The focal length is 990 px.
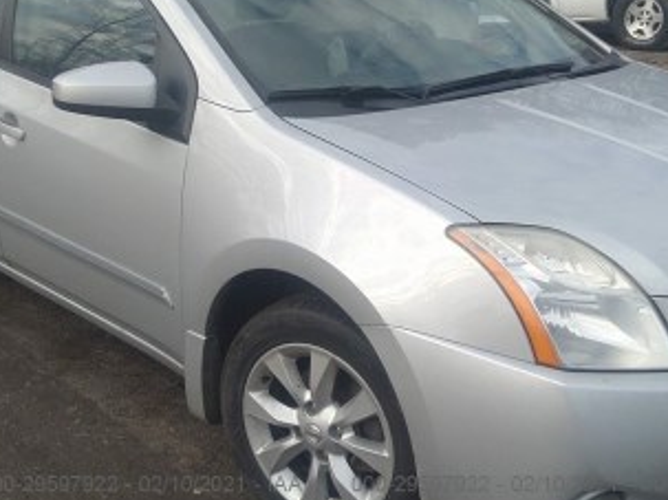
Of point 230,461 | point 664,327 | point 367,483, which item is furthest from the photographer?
point 230,461

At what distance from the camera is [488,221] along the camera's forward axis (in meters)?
2.28

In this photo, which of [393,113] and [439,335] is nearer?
[439,335]

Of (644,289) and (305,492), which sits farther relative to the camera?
(305,492)

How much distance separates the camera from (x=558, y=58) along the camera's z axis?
3.46 meters

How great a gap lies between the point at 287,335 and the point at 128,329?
852mm

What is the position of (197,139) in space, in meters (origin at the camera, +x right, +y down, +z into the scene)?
(-0.39, -0.31, 2.81)

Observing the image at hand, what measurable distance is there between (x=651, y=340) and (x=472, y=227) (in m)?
0.46

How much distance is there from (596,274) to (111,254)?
161 centimetres

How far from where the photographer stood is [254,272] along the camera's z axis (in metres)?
2.66

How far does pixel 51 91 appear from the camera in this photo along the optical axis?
312 centimetres

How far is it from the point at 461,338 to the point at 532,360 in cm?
16

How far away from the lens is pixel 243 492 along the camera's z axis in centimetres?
303

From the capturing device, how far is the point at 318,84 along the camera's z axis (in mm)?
2888

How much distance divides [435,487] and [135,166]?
4.37ft

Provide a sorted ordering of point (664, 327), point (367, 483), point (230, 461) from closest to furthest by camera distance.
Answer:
1. point (664, 327)
2. point (367, 483)
3. point (230, 461)

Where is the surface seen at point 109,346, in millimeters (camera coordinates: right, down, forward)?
(-898, 386, 3991)

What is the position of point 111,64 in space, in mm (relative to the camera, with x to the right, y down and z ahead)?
(-645, -537, 2868)

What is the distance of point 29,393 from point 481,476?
2.01 metres

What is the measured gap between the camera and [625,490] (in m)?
2.17

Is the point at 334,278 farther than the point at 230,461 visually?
No

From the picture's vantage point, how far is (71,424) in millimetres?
3432

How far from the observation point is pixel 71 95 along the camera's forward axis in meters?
2.81
